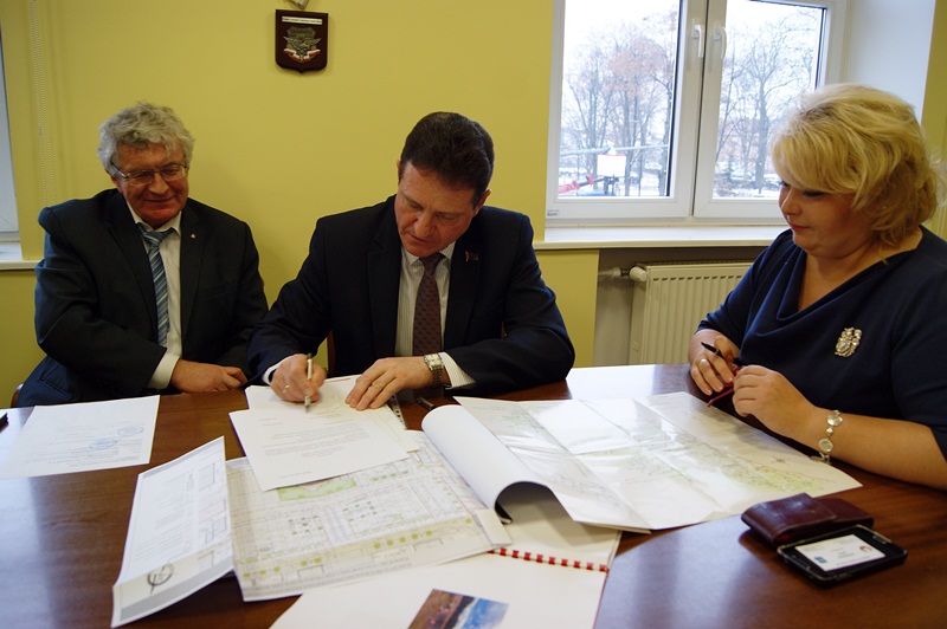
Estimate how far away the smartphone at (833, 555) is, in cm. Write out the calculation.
Edges: (777, 550), (906, 553)
True size across the view ≈ 14.6 cm
Apparent size = √((906 - 777)² + (553 - 550)²) = 129 px
Focal length ≈ 710 px
Distance from the camera = focal length × true size / apparent size = 710 × 14.6 / 129 = 80.4 cm
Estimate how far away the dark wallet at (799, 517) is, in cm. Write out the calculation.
Edges: (752, 531), (861, 508)
True size across the view ≈ 13.5 cm
Apparent size = √((861 - 752)² + (531 - 508)²) = 111 px
Distance from the camera = focal length × true size / apparent size = 710 × 13.5 / 111 = 86.4 cm
